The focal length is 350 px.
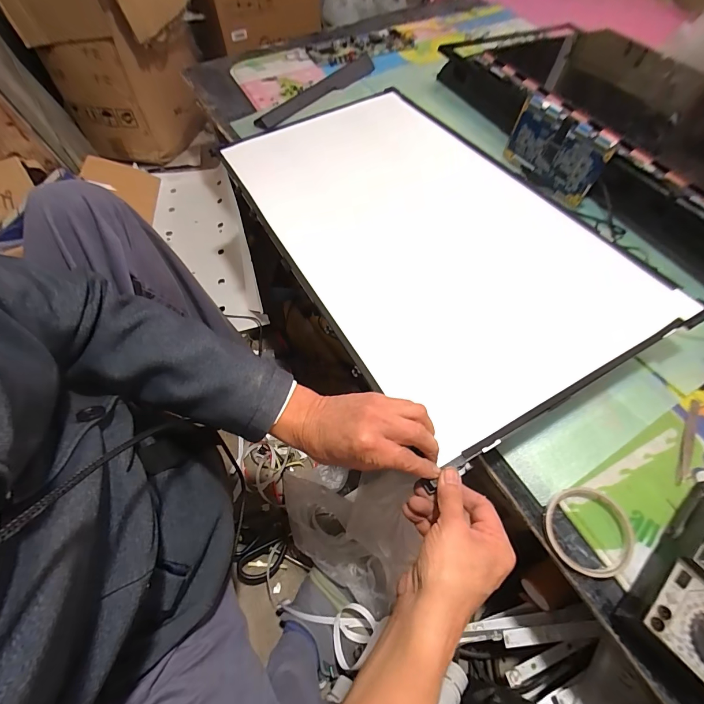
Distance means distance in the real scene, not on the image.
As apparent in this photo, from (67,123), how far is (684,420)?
1.560m

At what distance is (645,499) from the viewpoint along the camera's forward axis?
0.393 m

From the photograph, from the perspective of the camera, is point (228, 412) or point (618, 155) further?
point (618, 155)

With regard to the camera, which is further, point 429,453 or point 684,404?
point 684,404

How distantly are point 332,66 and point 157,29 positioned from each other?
434 millimetres

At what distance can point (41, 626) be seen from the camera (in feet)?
0.549

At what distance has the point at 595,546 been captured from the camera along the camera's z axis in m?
0.375

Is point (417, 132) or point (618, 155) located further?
point (417, 132)

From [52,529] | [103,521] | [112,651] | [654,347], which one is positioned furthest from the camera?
[654,347]

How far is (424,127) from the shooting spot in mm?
707

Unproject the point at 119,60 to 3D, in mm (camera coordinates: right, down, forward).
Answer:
(-587, -732, 897)

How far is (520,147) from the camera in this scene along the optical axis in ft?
2.283

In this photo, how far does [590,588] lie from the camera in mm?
362

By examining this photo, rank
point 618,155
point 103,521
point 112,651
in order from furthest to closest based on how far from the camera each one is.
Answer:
point 618,155, point 103,521, point 112,651

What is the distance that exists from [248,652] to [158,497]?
0.205 metres

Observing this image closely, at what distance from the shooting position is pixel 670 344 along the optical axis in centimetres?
49.0

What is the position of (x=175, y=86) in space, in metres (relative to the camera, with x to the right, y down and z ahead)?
(-0.513, -0.765, 1.027)

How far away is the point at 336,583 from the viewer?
0.514m

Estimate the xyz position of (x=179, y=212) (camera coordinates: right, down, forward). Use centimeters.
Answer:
(-51.3, -41.1, 104.5)

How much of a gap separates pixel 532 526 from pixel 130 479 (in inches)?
16.29

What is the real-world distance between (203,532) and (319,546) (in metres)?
0.231

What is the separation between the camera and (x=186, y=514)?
364 millimetres

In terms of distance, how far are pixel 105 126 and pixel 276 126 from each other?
668mm
